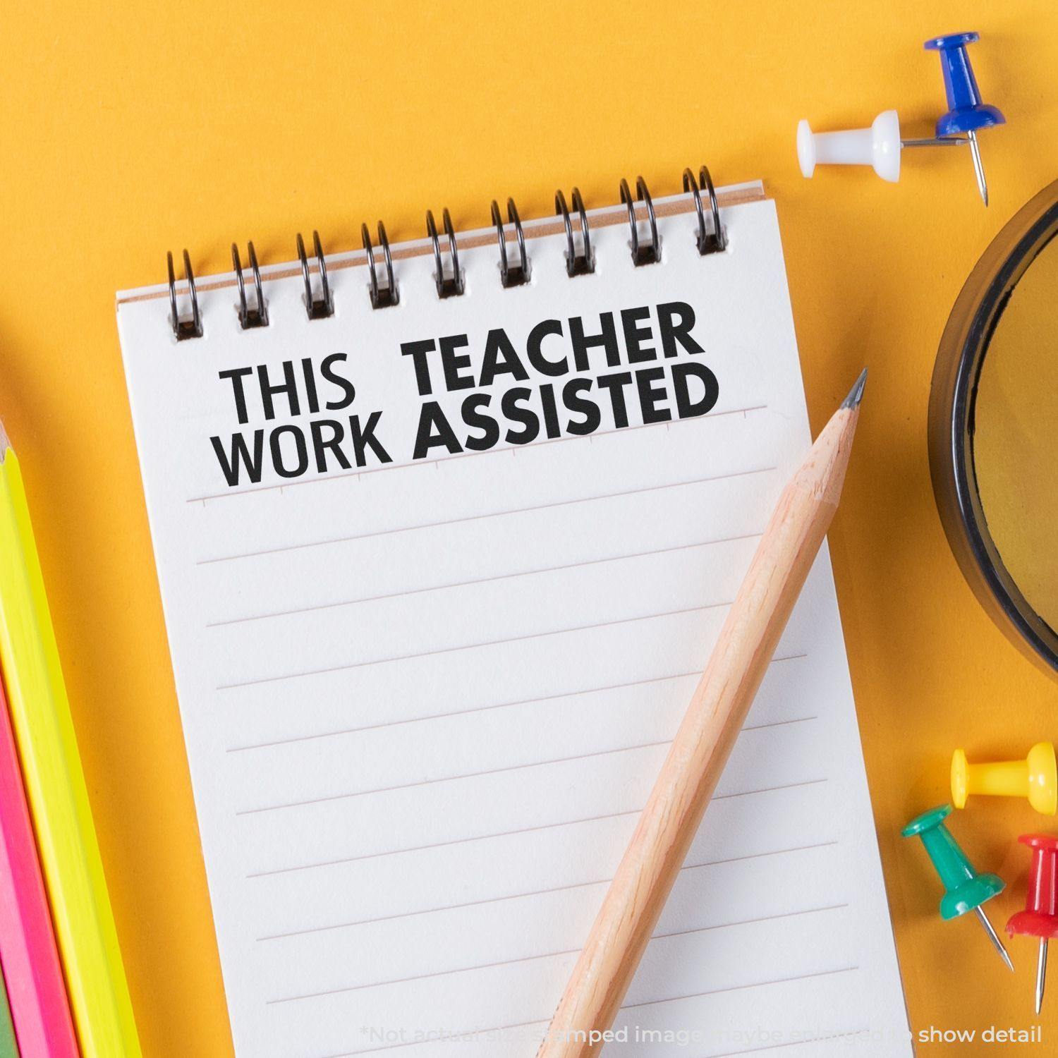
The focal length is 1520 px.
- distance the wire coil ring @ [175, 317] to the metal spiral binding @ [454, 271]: 3.8 cm
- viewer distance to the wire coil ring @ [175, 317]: 20.2 cm
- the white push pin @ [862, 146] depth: 20.0 cm
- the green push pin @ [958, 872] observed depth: 20.1 cm
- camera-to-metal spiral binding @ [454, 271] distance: 20.3 cm
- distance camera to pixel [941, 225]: 20.8 cm
